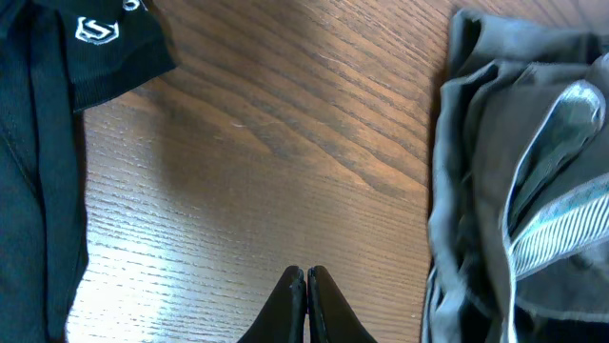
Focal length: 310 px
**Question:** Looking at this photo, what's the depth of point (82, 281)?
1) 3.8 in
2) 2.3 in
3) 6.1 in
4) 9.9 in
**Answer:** 3)

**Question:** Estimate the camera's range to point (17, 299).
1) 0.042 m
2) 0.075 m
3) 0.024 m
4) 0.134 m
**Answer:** 4)

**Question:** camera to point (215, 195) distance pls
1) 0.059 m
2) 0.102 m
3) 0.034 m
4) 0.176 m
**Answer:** 4)

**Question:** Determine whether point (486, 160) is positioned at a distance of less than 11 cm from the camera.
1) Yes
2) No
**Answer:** 2)

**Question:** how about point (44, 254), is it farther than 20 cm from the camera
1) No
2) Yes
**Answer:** 1)

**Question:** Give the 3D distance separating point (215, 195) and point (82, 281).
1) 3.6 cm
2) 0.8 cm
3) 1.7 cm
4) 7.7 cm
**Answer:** 4)

